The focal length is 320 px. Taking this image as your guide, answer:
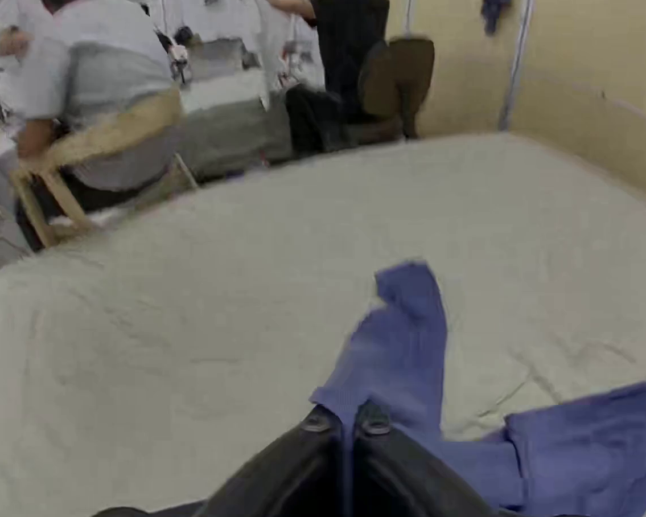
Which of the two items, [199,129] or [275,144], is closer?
[199,129]

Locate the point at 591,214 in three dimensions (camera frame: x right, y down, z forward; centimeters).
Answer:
(69.2, -11.8, 64.0)

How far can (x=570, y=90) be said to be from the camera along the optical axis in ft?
3.607

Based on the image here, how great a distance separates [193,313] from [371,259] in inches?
12.01

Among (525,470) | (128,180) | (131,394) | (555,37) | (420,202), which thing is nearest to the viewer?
(525,470)

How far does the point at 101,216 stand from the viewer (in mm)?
784

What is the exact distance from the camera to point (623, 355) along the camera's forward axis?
34.2 centimetres

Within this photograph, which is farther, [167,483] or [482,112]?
[482,112]

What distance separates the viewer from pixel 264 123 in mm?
1680

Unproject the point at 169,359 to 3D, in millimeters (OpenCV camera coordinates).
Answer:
(-217, 139, 409)

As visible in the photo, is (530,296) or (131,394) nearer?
(131,394)

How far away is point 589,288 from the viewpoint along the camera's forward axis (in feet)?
1.490

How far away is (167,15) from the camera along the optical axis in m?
4.127

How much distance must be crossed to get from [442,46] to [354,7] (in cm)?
100.6

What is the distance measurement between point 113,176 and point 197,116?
2.963ft

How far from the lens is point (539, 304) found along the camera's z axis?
0.443 m

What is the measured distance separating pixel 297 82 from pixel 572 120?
1435 mm

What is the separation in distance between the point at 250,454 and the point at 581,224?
0.816 m

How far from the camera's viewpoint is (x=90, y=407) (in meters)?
0.345

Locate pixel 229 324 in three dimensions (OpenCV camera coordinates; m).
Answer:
(-0.137, 0.095, 0.456)

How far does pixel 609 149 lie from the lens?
3.353 feet

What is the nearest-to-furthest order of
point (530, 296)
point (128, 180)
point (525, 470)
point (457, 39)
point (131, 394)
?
point (525, 470)
point (131, 394)
point (530, 296)
point (128, 180)
point (457, 39)

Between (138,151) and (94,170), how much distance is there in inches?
5.12
